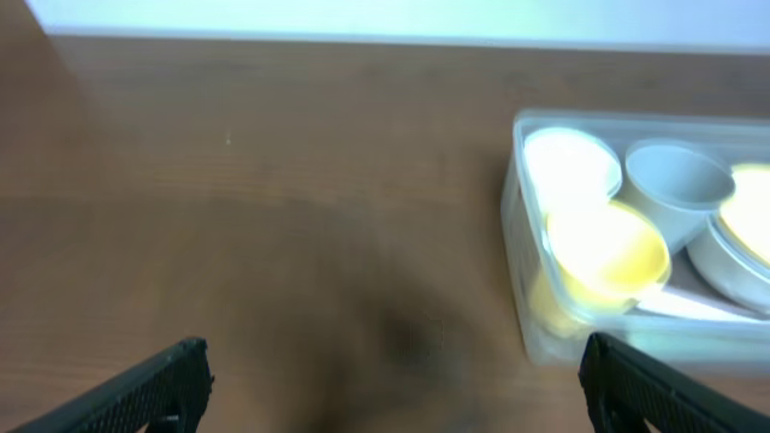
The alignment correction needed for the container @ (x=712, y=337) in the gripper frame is 19.2 cm right and 9.2 cm down.
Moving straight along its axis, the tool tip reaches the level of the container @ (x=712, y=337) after 10.4 cm.
